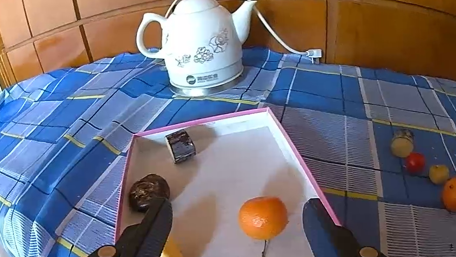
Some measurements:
Of the dark round fruit near [152, 186] and the white electric kettle, the more remote from the camera is the white electric kettle.
The orange fruit near [262, 216] has a width of 41 millimetres.
